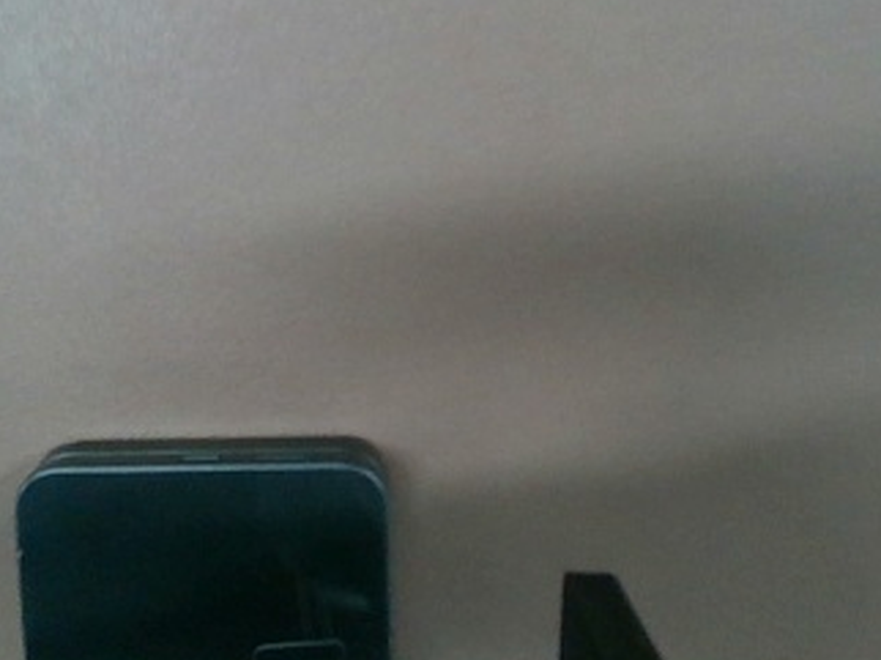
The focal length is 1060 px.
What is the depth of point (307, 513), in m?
0.203
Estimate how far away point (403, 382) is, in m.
0.216
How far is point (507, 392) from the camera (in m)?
0.216
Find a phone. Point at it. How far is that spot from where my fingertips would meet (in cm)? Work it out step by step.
Where the fingertips would meet: at (260, 598), depth ≈ 16.4 cm
Phone: at (203, 579), depth ≈ 20.4 cm
Forward = object depth - fingertip depth = 20.4 - 16.4 = 4.0 cm
Right of the fingertips ≈ -1.4 cm
Down from the fingertips ≈ 1.1 cm
Total distance = sqrt(forward^2 + right^2 + down^2) = sqrt(4.0^2 + (-1.4)^2 + 1.1^2) = 4.4 cm
